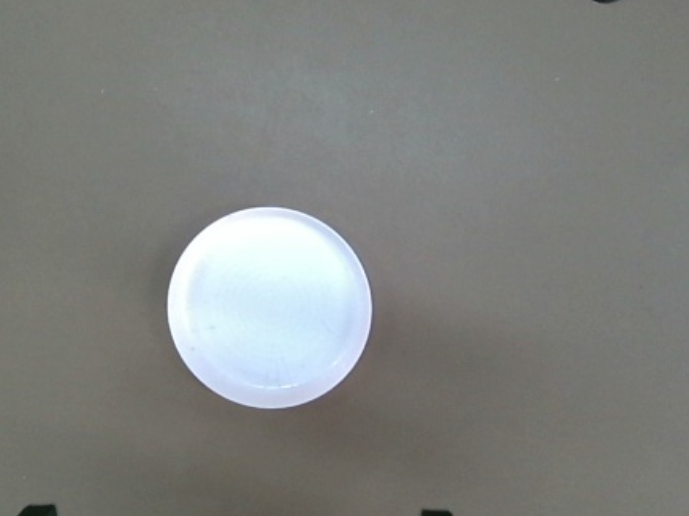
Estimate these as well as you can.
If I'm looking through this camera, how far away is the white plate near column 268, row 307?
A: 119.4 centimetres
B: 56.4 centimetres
B
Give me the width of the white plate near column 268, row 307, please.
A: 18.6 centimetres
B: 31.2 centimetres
A
